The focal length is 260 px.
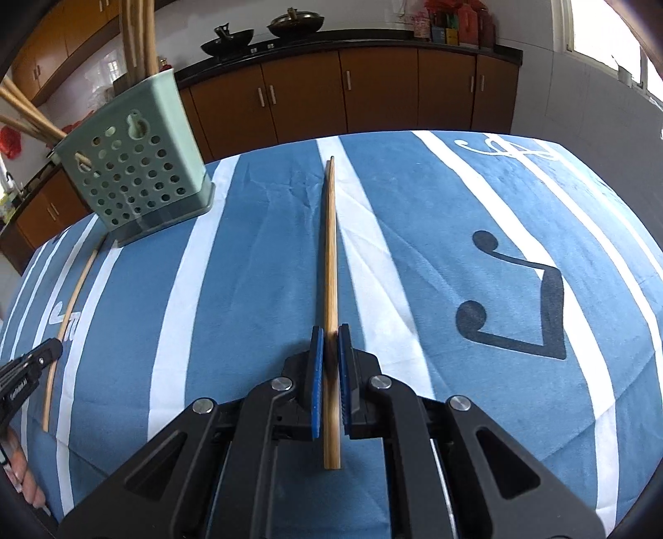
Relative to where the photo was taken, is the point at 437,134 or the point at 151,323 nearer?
the point at 151,323

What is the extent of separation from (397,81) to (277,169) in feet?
4.003

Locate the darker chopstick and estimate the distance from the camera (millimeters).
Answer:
[330, 265], 156 millimeters

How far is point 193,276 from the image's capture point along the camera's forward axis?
6.73 inches

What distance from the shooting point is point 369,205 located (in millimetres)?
201

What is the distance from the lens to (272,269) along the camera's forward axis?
167 mm

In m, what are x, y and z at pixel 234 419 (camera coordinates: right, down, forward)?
(-0.029, 0.045, 0.063)

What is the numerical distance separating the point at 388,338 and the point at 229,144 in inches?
54.69

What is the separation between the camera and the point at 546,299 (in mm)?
126

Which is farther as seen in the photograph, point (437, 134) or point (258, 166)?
point (437, 134)

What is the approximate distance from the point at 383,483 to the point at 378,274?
117 millimetres

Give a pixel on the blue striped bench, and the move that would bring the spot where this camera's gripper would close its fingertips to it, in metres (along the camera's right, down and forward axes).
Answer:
(456, 199), offset (0.108, -0.098, 0.070)

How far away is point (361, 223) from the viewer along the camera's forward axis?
18.8 centimetres

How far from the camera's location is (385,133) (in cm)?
30.3

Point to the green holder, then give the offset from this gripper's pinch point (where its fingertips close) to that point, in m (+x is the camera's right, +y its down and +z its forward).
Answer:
(137, 166), offset (-0.171, -0.127, 0.034)

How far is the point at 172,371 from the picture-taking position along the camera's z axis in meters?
0.124

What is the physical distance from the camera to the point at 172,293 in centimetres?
16.3

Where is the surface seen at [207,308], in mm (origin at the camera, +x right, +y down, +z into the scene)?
(-80, 25, 152)

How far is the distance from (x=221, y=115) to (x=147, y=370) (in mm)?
1325

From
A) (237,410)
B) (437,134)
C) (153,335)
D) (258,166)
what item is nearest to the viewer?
(237,410)
